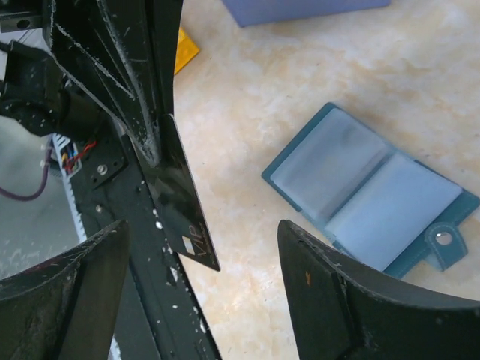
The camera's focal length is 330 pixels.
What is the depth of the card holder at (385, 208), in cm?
27.7
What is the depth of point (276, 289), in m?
0.32
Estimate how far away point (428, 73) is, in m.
0.29
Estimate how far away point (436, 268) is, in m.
0.26
